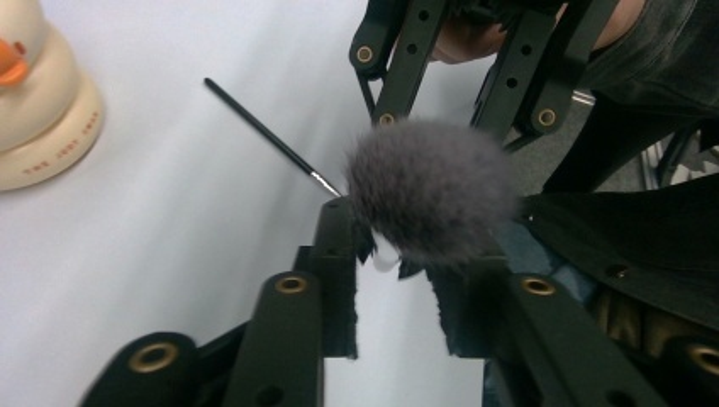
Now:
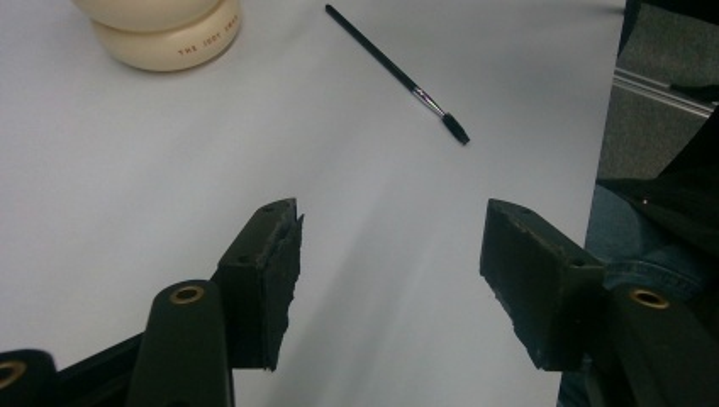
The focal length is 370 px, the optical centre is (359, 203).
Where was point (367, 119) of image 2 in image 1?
[263, 213]
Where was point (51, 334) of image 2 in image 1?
out of view
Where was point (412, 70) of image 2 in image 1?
[305, 147]
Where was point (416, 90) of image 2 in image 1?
[313, 175]
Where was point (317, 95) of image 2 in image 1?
[206, 192]
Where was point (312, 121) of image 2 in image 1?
[204, 225]
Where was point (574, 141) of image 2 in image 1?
hidden
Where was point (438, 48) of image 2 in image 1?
[329, 117]
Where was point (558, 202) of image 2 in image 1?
hidden
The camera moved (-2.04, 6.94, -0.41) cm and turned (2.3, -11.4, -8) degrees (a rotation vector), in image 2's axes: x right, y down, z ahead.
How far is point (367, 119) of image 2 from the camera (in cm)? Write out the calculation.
Same point in image 1: (263, 213)
Lens distortion: small
With the camera's turn undone = (263, 213) rotated by (-2.3, 11.4, 8) degrees = (337, 219)
Shift in y = 219 - 119 = 100 px
Pixels from centre = 219 - 203 = 16 px
Depth = (focal length * move down - pixels from centre * move ahead) / shift = (370 * 6.94 - 16 * (-0.41)) / 100 = (2567.8 - (-6.56)) / 100 = 2574.36 / 100 = 25.7 cm
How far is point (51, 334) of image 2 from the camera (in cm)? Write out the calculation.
Same point in image 1: out of view, so can't triangulate
Depth: about 18.4 cm
